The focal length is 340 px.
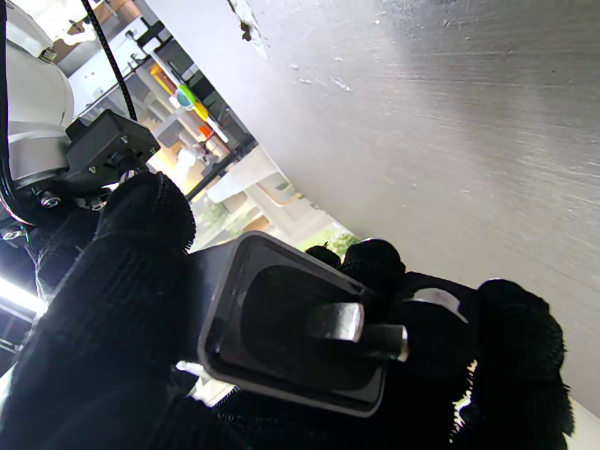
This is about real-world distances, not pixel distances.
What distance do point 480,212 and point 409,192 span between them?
0.291 feet

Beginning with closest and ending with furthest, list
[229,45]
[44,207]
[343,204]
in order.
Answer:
[44,207]
[229,45]
[343,204]

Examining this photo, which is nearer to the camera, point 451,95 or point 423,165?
point 451,95

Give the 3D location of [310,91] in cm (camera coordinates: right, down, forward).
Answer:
(1.1, -13.2, 34.6)

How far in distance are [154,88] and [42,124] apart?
2.40m

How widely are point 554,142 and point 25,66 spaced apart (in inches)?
11.61

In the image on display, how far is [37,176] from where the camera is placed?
19.7 cm

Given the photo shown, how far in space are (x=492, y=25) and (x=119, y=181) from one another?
21.6cm

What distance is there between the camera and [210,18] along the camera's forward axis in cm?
42.2

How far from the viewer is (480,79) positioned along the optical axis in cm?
15.4

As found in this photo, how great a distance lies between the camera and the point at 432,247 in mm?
385

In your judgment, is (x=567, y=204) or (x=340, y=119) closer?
(x=567, y=204)

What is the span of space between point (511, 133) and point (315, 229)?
25.74 inches

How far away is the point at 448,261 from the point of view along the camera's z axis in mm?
375

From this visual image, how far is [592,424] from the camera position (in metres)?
0.34

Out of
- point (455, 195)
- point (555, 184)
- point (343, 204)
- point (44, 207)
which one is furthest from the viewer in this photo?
point (343, 204)

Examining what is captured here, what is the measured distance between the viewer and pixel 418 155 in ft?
0.84

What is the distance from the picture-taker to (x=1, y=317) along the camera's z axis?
2.51 metres

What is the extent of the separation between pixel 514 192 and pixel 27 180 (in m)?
0.28

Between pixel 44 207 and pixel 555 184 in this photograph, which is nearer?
pixel 555 184

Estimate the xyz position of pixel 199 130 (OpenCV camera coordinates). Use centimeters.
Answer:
(-68.6, -63.9, 236.2)

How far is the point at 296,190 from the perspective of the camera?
95.8 centimetres

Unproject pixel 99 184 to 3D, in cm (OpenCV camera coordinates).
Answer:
(-12.7, -2.5, 21.7)
